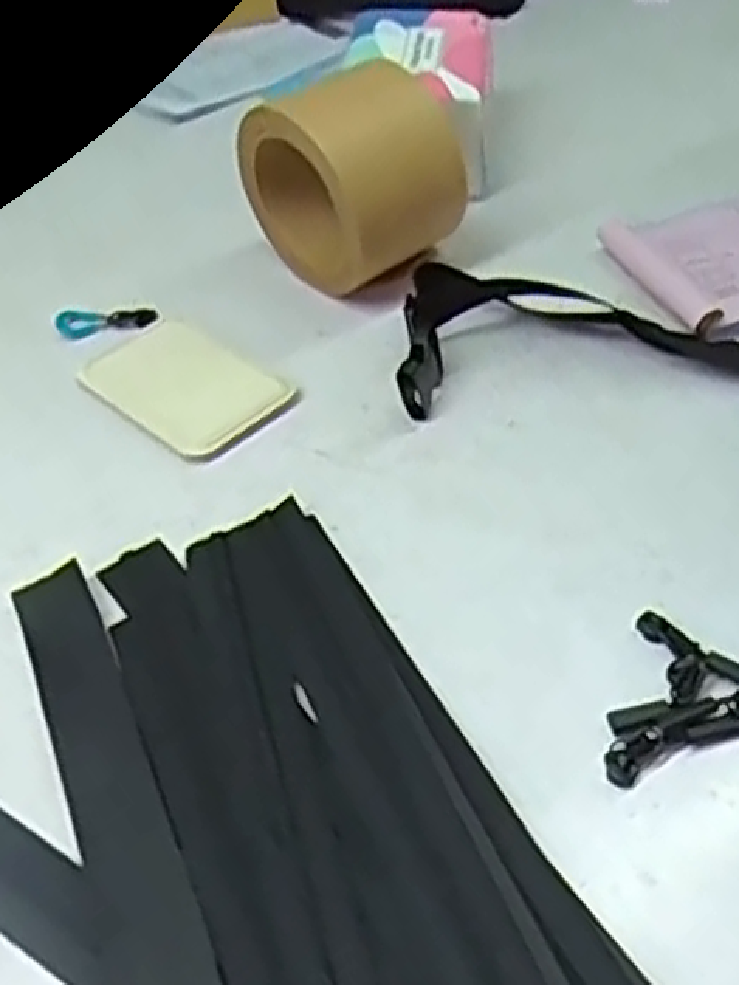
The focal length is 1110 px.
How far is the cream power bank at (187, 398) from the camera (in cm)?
56.2
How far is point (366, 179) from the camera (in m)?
0.573
